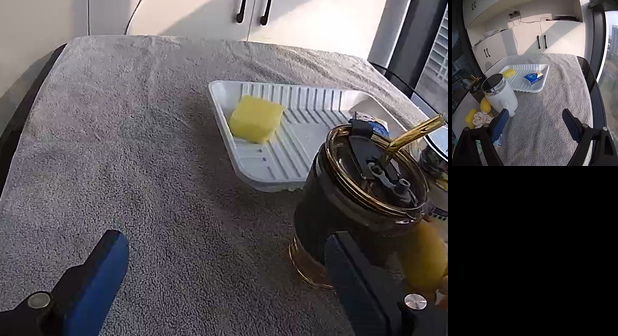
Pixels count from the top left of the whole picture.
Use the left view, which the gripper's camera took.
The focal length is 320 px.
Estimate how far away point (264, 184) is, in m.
0.281
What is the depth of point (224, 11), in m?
0.703
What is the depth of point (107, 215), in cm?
26.5
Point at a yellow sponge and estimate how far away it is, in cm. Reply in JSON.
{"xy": [257, 119], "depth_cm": 37.4}
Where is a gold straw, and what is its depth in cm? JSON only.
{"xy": [415, 135], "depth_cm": 17.8}
